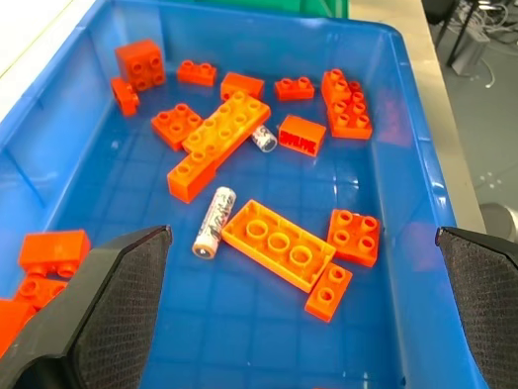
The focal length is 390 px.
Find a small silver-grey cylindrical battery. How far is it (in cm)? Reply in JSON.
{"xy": [206, 243], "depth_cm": 22.2}
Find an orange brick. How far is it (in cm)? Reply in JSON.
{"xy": [287, 249], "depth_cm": 22.2}
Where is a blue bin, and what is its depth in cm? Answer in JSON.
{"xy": [65, 163], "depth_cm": 24.6}
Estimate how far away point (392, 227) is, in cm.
23.0
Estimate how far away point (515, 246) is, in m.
0.073
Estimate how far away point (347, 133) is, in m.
0.291
